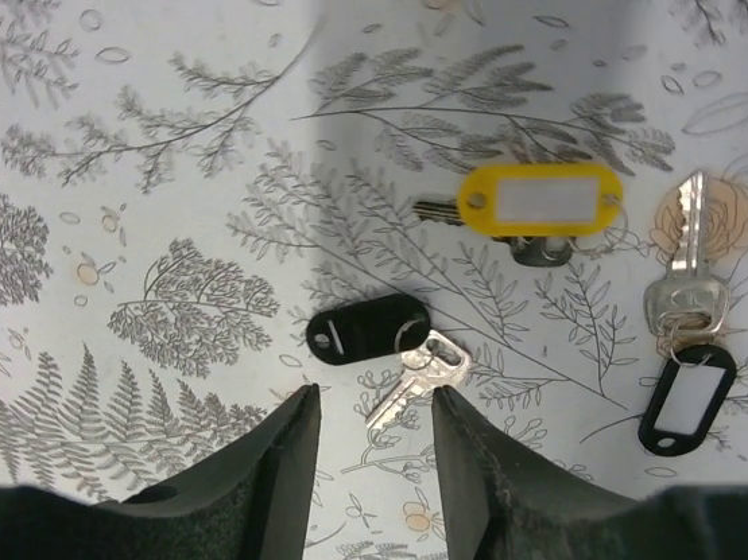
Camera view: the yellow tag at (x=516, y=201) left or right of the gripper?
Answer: Right
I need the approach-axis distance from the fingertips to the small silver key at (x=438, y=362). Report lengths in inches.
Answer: 1.4 in
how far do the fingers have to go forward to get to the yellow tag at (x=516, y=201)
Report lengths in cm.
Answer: 5.3 cm
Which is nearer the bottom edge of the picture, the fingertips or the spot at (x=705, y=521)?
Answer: The spot at (x=705, y=521)
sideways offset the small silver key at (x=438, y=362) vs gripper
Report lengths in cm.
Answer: Right 2.3 cm
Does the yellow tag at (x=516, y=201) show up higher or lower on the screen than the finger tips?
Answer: Higher
